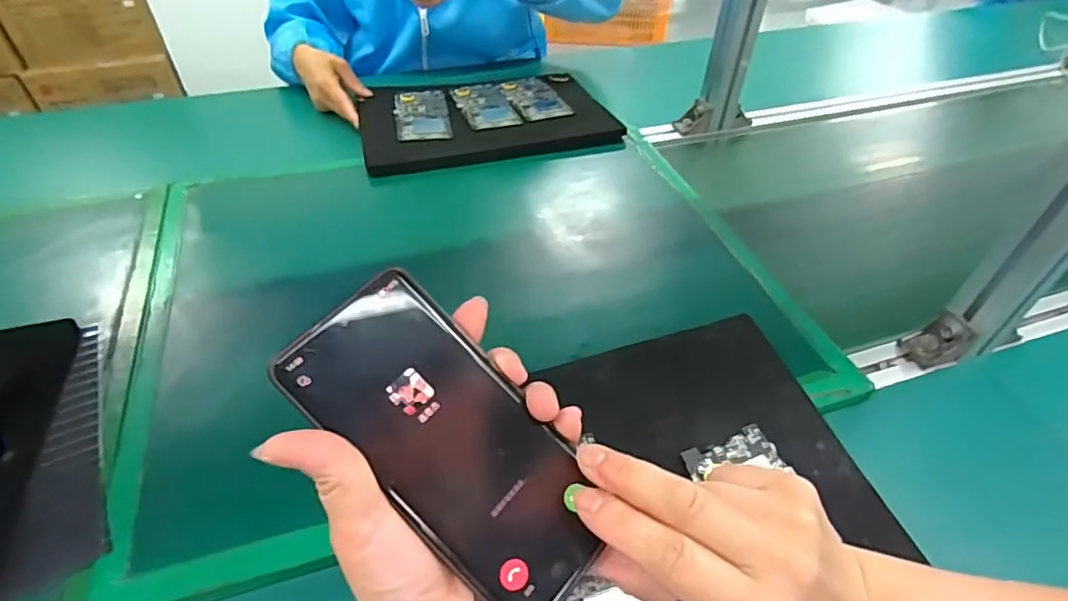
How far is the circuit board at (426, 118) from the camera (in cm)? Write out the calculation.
Edges: (393, 113), (449, 113)
Real span ≈ 7.7 cm
Apparent span = 449 - 393 = 56 px
Focal length ≈ 570 px
Distance from the camera = focal length · real span / apparent span = 570 · 7.7 / 56 = 78.4 cm
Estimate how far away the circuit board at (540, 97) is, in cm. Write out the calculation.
Edges: (499, 85), (573, 114)
Real span ≈ 11.5 cm
Apparent span = √((573 - 499)² + (114 - 85)²) = 79 px
Distance from the camera = focal length · real span / apparent span = 570 · 11.5 / 79 = 83.0 cm
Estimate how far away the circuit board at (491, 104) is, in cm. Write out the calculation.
Edges: (450, 91), (523, 122)
Real span ≈ 11.3 cm
Apparent span = √((523 - 450)² + (122 - 91)²) = 79 px
Distance from the camera = focal length · real span / apparent span = 570 · 11.3 / 79 = 81.5 cm
